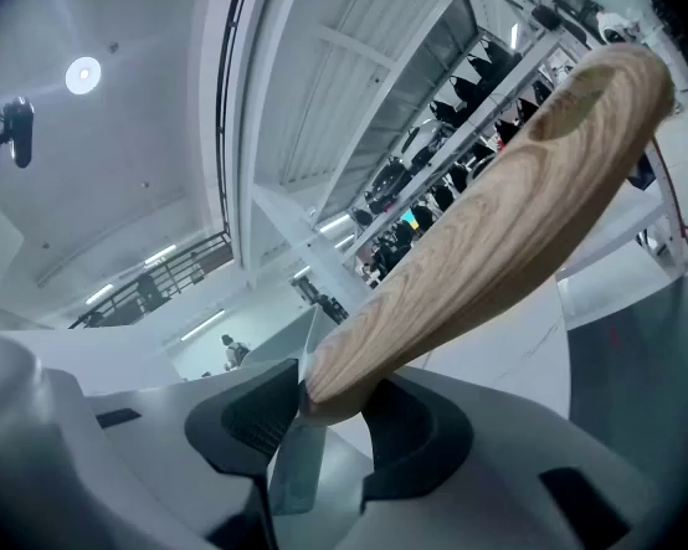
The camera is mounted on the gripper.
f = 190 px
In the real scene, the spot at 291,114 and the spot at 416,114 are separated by 1.3 meters, point to point.
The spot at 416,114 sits 1.1 meters from the camera.
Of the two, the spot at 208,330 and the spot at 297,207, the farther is the spot at 208,330.
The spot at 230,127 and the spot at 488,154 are 2.1 meters apart.
